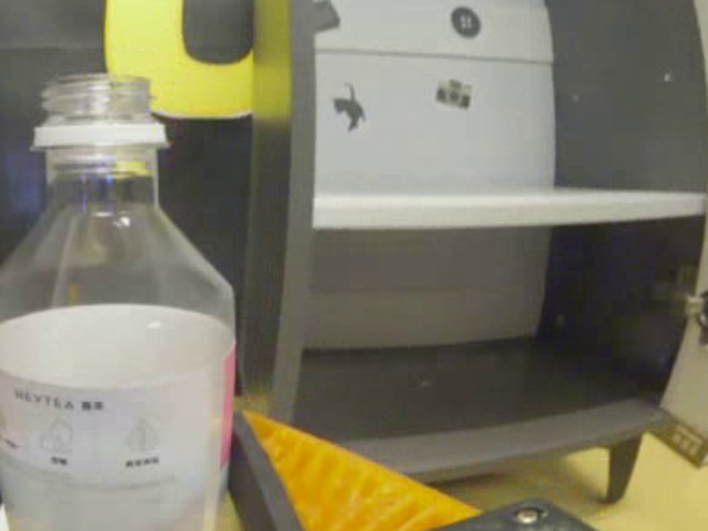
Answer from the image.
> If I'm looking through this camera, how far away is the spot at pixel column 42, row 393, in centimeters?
10.1 centimeters
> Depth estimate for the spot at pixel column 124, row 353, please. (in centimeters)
10.6 centimeters
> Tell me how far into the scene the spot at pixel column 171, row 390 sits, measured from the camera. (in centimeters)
11.1 centimeters
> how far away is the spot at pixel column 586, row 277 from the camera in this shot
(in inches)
27.5 inches
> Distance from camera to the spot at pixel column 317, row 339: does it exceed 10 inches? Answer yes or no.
Yes
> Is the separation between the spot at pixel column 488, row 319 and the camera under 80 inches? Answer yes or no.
Yes
